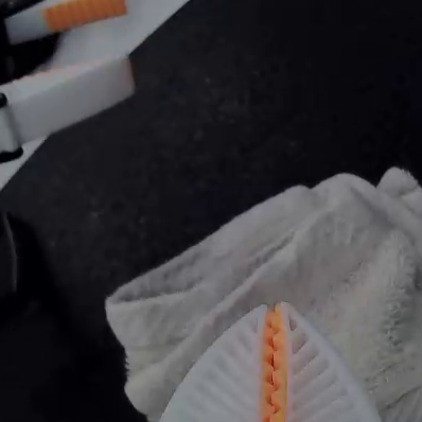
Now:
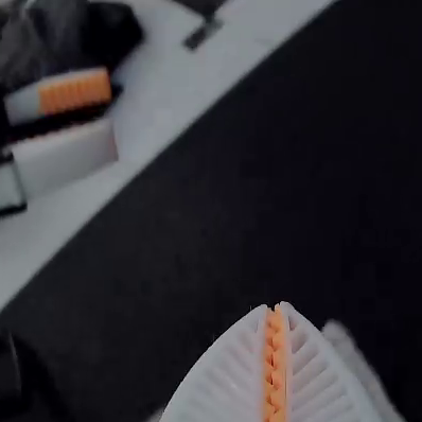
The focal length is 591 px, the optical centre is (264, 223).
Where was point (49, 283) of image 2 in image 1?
[51, 153]
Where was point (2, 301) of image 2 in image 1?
[3, 180]
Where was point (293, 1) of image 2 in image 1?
out of view
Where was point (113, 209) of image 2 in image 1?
hidden
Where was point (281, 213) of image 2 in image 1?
[317, 52]
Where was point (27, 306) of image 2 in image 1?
[27, 182]
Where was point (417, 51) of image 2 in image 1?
out of view
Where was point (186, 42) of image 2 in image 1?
out of view
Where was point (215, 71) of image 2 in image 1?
out of view
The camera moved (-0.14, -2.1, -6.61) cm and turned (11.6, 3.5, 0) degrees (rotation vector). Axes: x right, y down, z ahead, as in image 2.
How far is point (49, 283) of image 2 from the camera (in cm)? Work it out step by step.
Match in image 1: (51, 153)
Lens distortion: too large to triangulate
Depth: about 47.9 cm
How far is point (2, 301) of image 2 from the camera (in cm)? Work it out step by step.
Match in image 1: (3, 180)
Lens distortion: too large to triangulate
Depth: about 51.8 cm
